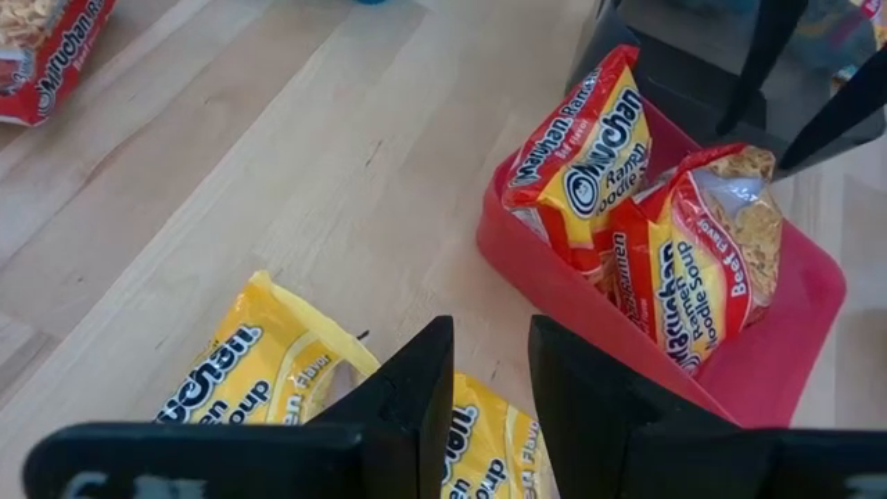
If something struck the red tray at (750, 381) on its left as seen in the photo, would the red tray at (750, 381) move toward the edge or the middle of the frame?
the edge
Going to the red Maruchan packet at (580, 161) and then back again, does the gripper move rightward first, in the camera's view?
yes
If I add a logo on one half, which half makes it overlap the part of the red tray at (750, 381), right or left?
right
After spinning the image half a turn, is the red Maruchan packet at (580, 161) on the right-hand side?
no
